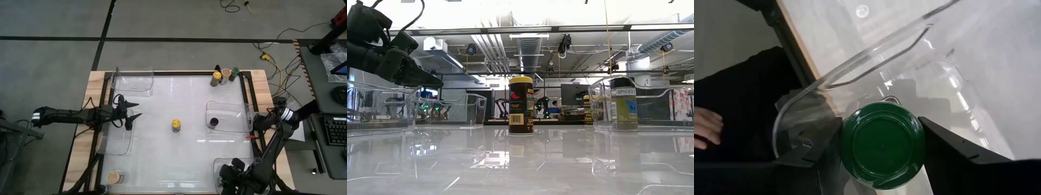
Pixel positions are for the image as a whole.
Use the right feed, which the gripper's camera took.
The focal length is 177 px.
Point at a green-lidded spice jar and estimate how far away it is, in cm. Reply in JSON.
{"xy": [883, 144], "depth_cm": 8.7}
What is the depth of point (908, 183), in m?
0.202
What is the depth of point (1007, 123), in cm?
18.8
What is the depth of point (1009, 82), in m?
0.186
